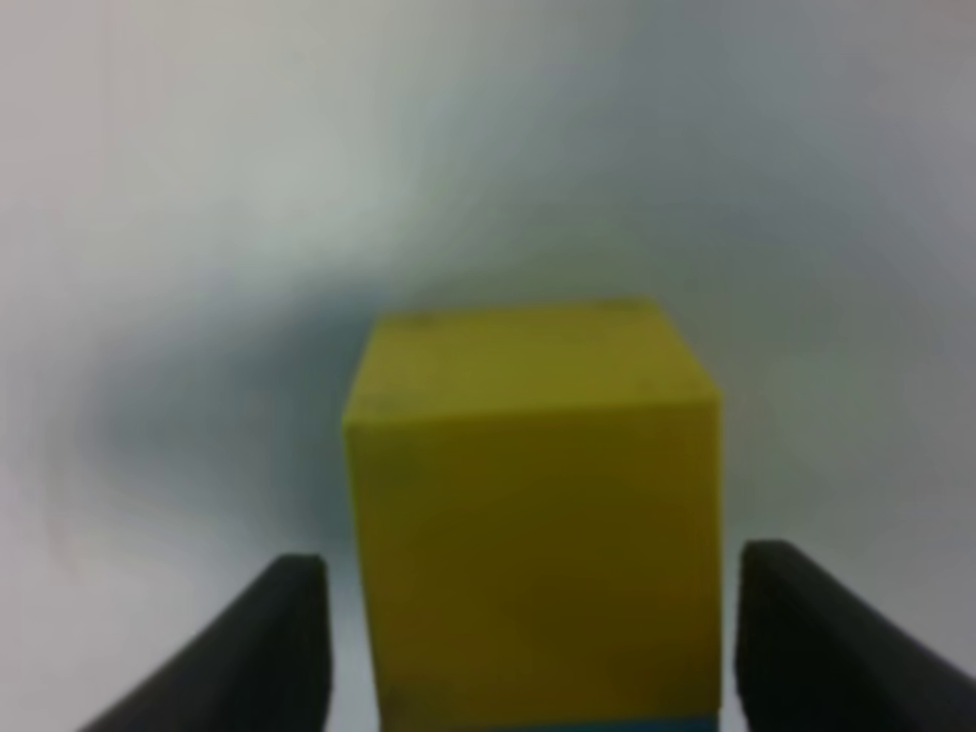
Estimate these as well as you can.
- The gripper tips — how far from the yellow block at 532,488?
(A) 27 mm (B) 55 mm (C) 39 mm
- (A) 27 mm
